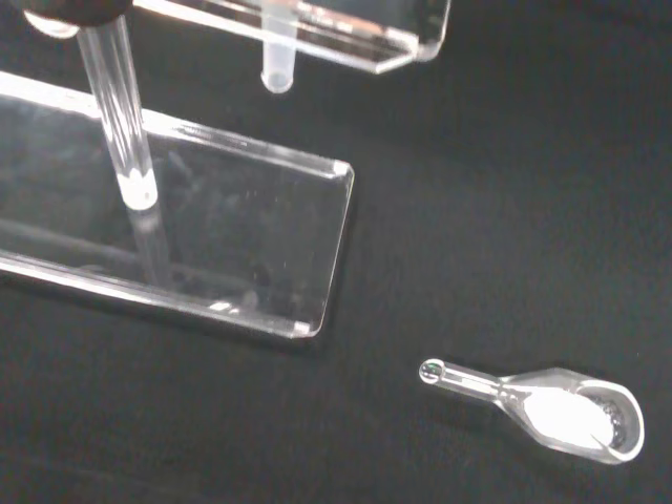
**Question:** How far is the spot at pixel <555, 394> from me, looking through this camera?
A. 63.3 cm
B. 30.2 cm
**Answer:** B

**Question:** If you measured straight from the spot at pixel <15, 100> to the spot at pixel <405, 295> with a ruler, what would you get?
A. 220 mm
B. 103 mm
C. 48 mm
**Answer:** A

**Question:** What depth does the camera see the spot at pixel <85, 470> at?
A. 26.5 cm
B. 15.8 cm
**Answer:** A

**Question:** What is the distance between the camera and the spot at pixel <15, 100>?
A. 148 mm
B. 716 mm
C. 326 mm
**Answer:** C

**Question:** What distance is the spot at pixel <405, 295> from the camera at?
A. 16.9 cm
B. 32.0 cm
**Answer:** B

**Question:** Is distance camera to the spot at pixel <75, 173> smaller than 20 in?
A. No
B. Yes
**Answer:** B

